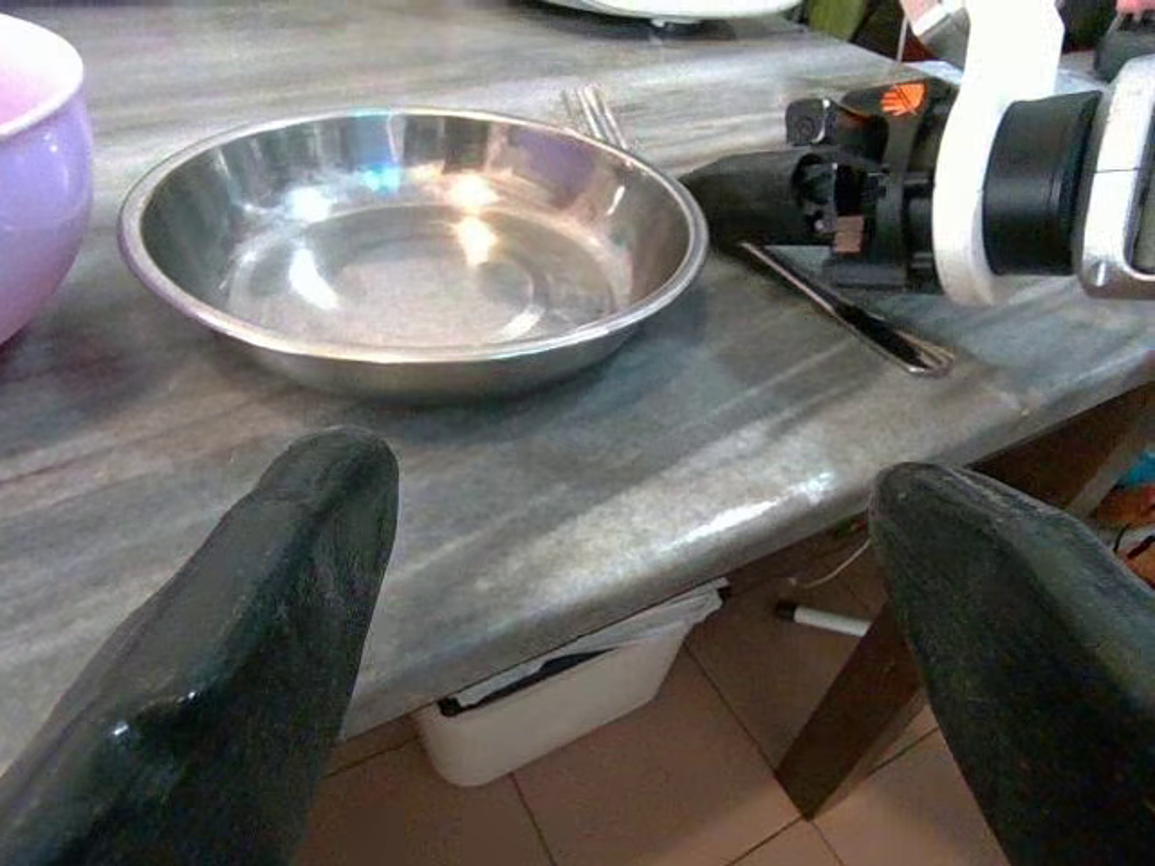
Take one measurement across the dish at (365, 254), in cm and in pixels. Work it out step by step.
Actual size ≈ 14.9 cm
Endpoints: (123, 254), (706, 254)
Size in the image = 706 - 123 = 583 px
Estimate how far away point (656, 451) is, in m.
0.19
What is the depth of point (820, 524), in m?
0.19
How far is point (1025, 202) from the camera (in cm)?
18.1
